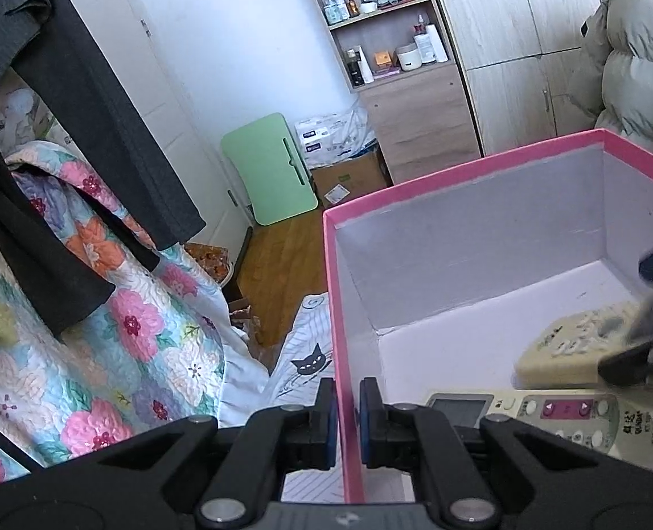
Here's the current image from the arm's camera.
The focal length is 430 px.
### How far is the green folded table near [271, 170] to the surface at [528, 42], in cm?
It comes to 147.0cm.

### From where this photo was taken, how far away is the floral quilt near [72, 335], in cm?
That's 70.7cm.

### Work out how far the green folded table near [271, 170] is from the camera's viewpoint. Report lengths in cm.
It's about 228.7cm away.

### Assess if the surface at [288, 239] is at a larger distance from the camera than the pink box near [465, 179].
Yes.

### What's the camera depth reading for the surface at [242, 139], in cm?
220.1cm, roughly.

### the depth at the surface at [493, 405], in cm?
The camera is 19.5cm from the surface at [493, 405].

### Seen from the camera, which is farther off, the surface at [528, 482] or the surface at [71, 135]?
The surface at [71, 135] is further.

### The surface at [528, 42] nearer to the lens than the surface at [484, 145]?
Yes.

